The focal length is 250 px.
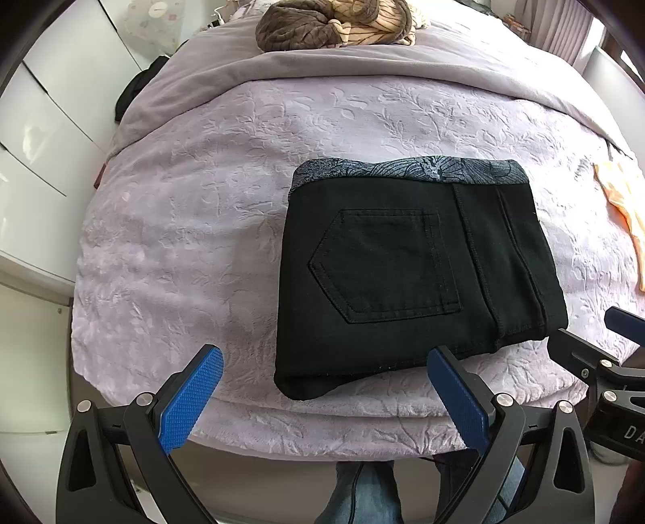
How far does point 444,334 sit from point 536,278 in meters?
0.102

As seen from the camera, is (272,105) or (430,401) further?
(272,105)

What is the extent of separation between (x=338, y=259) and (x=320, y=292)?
26 millimetres

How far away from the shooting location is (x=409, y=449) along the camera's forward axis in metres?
0.158

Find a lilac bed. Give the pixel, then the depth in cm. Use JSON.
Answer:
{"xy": [250, 169], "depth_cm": 26.2}

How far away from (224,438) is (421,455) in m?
0.174

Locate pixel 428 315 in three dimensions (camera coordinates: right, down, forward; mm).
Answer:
(70, 27, 151)

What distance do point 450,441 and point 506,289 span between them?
132mm

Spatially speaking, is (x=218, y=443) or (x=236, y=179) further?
(x=236, y=179)

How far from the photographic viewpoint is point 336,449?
16.8 centimetres

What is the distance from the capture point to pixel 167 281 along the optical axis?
0.235 metres

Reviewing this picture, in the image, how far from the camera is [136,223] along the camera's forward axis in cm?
26.4

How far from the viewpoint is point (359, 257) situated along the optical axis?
0.552ft

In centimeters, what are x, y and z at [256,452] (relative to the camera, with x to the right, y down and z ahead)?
(-5.9, 16.0, 17.6)

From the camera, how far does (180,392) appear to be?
2.83 inches

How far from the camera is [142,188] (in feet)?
0.927

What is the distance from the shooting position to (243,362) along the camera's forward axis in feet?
0.653

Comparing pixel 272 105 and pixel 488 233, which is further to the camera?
pixel 272 105
